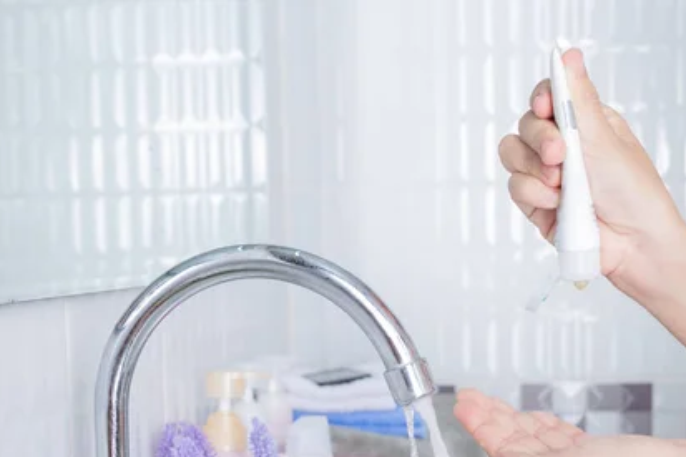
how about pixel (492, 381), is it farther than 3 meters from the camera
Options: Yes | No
No

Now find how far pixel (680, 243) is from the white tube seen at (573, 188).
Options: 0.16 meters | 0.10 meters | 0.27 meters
0.16 meters

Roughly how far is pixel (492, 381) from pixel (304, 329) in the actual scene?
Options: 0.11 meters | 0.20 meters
0.20 meters

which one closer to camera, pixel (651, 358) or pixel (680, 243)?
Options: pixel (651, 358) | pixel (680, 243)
pixel (680, 243)

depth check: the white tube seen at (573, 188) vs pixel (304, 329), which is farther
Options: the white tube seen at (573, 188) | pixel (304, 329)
pixel (304, 329)

